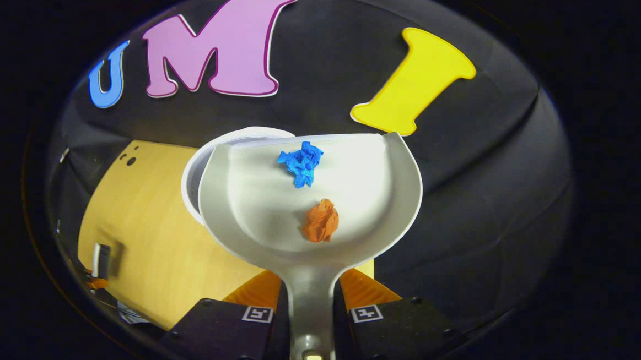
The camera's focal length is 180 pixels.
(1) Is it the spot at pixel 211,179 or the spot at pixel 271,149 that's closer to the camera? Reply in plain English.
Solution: Pretty sure it's the spot at pixel 211,179.
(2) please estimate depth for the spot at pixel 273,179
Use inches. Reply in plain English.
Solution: 6.8 inches or so.
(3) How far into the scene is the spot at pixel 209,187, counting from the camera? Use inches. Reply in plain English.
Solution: It's 5.7 inches away.
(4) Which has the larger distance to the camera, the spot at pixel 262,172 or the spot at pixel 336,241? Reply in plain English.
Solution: The spot at pixel 262,172 is the farther one.
